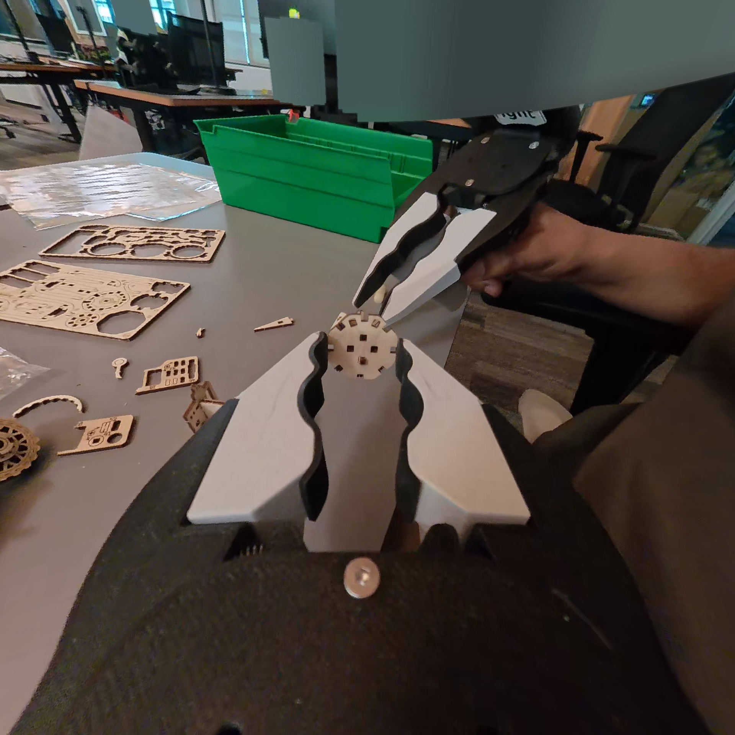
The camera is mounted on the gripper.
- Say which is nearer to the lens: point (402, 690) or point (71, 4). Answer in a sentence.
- Point (402, 690) is in front.
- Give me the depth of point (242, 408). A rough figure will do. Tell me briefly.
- 9 centimeters, roughly.
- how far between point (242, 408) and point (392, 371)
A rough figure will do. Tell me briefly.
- Roughly 17 centimeters.
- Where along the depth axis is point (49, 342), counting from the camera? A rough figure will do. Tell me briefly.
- Roughly 23 centimeters from the viewpoint.
